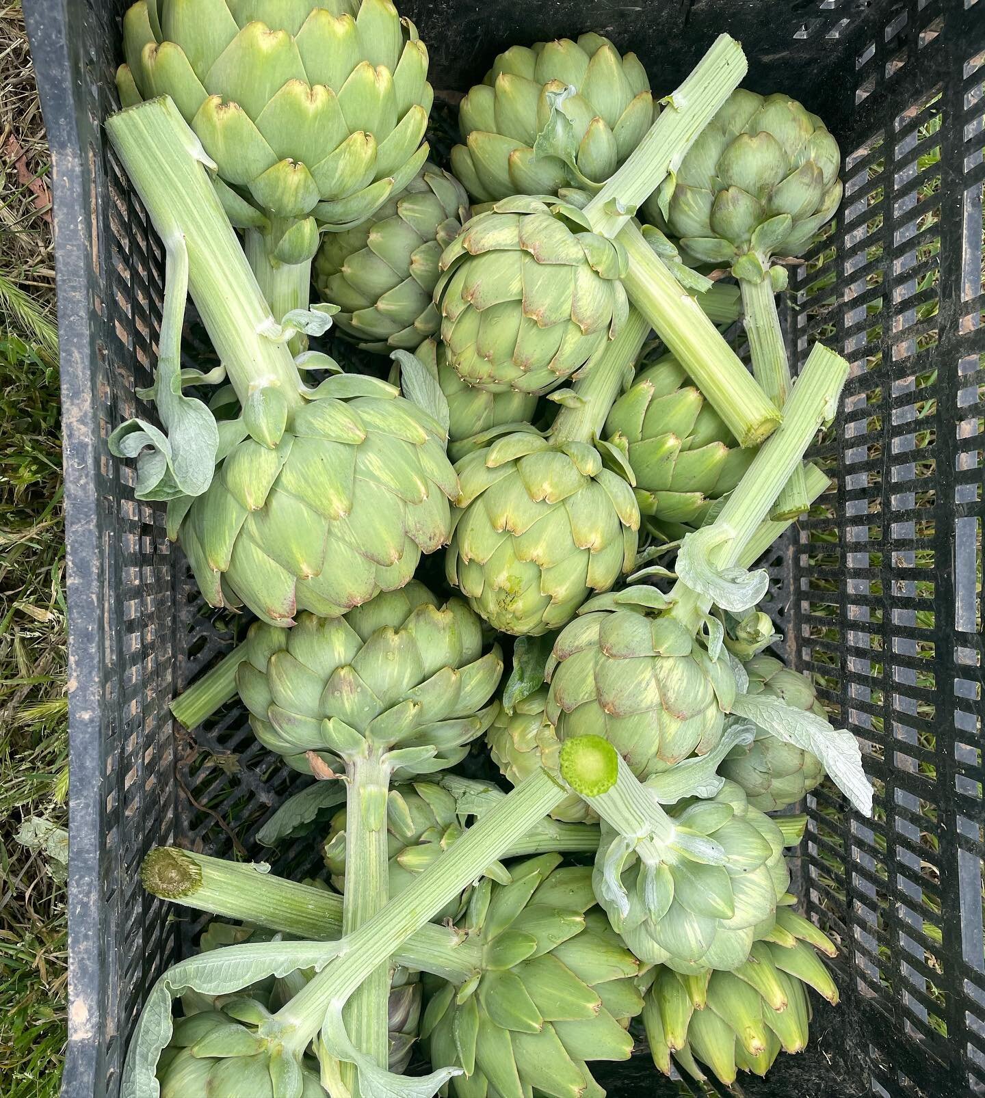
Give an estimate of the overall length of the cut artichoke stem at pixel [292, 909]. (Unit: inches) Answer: approx. 6.2 inches
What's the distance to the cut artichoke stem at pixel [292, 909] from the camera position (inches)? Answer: approx. 24.0 inches
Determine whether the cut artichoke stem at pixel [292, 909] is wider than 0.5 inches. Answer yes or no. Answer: yes
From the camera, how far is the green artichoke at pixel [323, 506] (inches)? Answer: approx. 21.9 inches
